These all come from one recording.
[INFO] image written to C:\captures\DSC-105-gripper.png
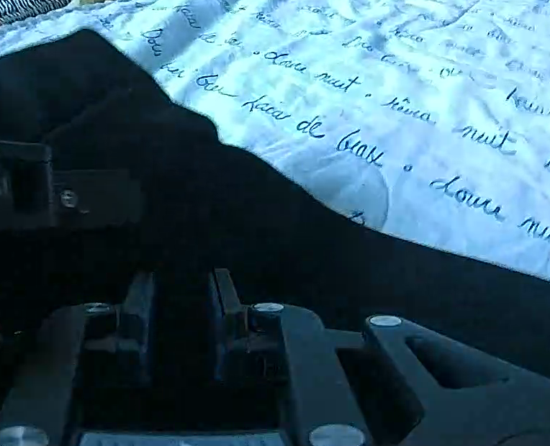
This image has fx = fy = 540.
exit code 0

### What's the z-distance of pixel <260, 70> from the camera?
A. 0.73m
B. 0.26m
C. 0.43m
C.

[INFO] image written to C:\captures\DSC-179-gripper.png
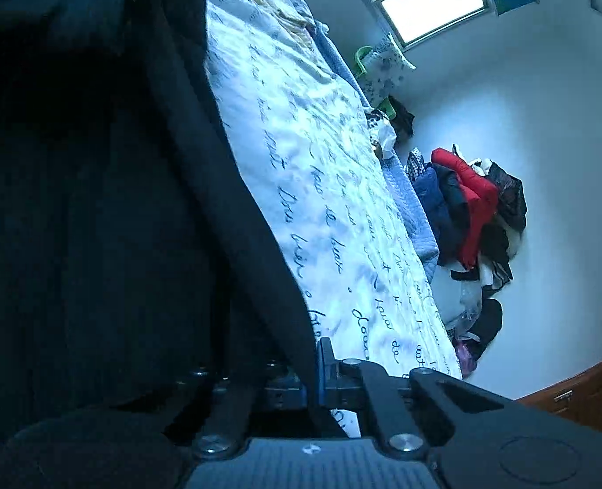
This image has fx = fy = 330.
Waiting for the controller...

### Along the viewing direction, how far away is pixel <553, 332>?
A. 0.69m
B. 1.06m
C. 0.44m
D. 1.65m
D.

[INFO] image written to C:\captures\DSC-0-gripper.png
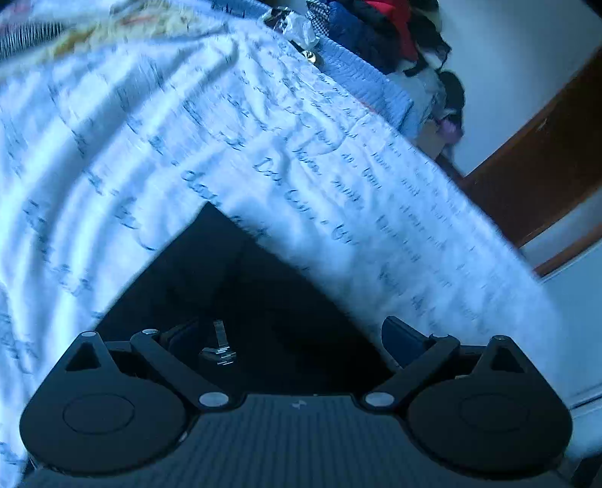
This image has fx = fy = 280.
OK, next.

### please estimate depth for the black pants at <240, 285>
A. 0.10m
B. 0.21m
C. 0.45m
B.

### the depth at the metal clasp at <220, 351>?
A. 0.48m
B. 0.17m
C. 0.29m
B.

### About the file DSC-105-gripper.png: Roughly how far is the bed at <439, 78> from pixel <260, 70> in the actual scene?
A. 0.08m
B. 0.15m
B.

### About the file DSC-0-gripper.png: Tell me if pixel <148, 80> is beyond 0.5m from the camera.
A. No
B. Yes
A.

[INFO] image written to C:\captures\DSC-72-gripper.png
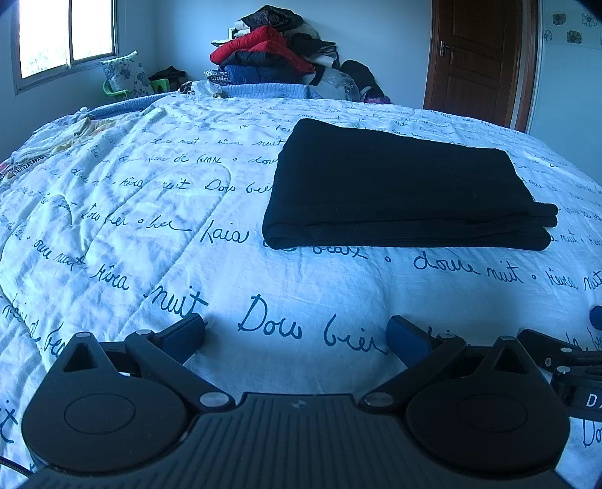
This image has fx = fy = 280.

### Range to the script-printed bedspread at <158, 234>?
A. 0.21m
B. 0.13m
A.

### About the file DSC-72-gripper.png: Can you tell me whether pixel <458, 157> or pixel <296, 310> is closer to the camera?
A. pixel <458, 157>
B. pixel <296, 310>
B.

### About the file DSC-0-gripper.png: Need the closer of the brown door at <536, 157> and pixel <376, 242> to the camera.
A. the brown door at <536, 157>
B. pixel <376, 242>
B.

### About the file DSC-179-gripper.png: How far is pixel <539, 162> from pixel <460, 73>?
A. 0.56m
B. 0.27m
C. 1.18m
C.

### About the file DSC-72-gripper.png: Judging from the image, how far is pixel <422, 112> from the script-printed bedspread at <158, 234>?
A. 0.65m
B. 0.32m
A.

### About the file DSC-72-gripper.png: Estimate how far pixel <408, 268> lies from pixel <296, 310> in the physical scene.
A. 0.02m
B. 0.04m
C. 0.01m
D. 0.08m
D.

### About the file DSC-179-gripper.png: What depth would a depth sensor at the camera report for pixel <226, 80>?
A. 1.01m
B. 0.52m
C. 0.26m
C.

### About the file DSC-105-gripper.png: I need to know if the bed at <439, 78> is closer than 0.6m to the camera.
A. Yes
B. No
A.

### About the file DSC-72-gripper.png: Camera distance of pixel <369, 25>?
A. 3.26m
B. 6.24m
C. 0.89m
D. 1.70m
D.

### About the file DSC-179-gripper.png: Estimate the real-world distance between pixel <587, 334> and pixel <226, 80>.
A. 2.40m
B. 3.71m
A.

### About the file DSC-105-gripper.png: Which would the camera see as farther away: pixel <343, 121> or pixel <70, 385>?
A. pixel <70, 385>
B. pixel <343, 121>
B.

